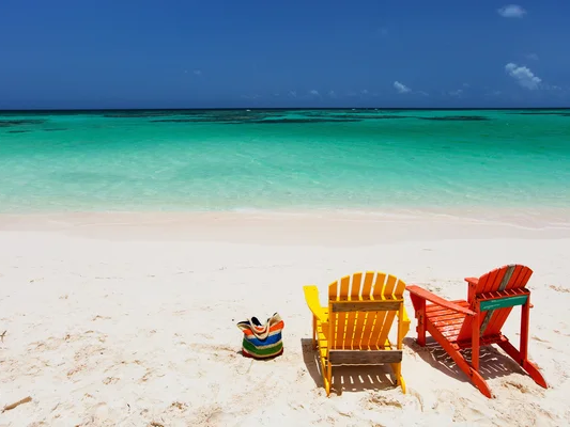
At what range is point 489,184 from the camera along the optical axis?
13.8m

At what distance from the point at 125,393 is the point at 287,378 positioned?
4.69 ft

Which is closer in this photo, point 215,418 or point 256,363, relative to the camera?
point 215,418

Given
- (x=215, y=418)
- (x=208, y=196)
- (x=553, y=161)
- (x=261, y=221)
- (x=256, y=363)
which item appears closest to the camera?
(x=215, y=418)

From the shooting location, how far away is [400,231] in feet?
28.8

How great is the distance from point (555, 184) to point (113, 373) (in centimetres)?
1432

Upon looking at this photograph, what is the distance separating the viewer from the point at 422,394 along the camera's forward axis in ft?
12.5

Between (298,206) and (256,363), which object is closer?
(256,363)

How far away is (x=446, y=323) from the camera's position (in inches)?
175

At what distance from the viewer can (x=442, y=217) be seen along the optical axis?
10.0 m

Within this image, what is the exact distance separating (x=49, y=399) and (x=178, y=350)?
119 cm

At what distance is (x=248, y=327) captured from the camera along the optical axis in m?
4.28

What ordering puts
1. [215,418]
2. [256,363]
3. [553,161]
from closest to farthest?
1. [215,418]
2. [256,363]
3. [553,161]

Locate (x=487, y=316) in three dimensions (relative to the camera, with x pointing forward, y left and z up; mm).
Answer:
(4010, -1858, -949)

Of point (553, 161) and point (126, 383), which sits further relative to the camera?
point (553, 161)

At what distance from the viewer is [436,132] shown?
3407 cm

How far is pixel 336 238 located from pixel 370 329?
14.2 feet

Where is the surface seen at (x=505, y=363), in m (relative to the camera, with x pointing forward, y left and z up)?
(4.30, -2.17, -1.48)

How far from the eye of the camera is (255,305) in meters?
5.46

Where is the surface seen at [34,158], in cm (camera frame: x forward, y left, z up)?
(1961, 1142, 251)

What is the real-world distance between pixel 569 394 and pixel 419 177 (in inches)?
463

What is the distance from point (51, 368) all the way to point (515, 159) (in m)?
19.6

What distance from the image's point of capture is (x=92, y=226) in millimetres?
9093
